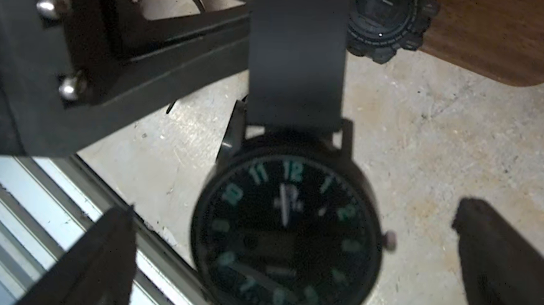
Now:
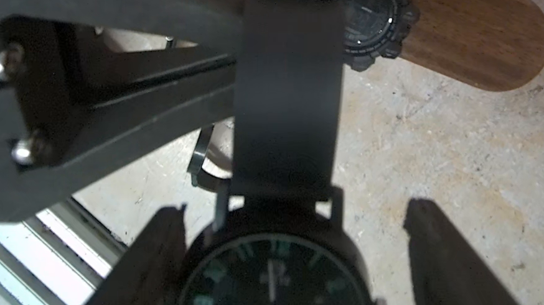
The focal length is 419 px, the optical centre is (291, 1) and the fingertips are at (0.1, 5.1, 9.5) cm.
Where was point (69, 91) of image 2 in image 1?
[109, 45]
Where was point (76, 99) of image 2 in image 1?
[115, 54]
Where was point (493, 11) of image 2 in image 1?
[516, 5]
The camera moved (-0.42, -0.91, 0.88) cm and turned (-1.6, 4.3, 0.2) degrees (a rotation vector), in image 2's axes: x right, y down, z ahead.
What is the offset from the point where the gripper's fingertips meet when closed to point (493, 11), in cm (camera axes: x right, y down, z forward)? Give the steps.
Same point in image 1: (516, 5)
Lens distortion: small
Corrected for the turn = (516, 5) rotated by (1.6, -4.3, -0.2) degrees = (477, -7)
Parallax in y = -7 - 11 = -18 px
Pixels from centre = -7 - 1 = -8 px
Depth = (focal length * move down - pixels from centre * move ahead) / parallax = (419 * (-0.91) - (-8) * 0.88) / (-18) = (-381.29 - (-7.04)) / (-18) = -374.25 / (-18) = 20.8 cm
Right of the camera = (x - centre x) * depth / focal length = (493 - 291) * 20.8 / 419 = 10.0 cm
Down from the camera = (y - centre y) * depth / focal length = (11 - 1) * 20.8 / 419 = 0.5 cm
From the fingertips = (right, down, depth) - fingertips = (10.0, 0.5, 20.8) - (0.1, 5.1, 9.5) = (9.9, -4.6, 11.3) cm
Is that point where the fingertips would close? no
